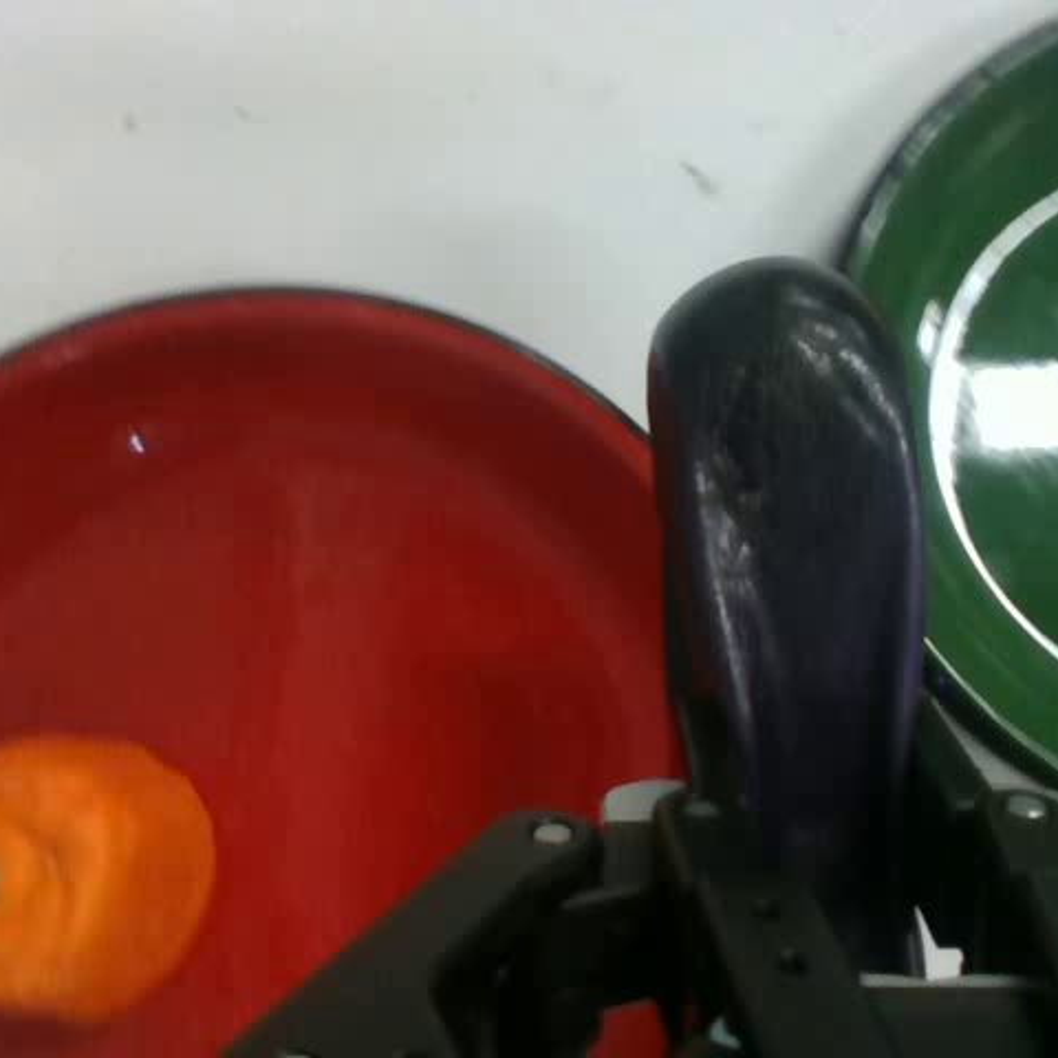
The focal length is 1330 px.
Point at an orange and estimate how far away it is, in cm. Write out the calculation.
Position in the image: (47, 876)
Edge pixels: (31, 1016), (68, 736)
Span in the image = √((68 - 31)² + (1016 - 736)²) = 282 px
Real span ≈ 5.6 cm
Depth = focal length · real span / span in the image = 1330 · 5.6 / 282 = 26.4 cm
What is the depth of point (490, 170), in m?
0.35
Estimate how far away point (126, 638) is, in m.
0.33
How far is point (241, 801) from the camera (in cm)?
31.9
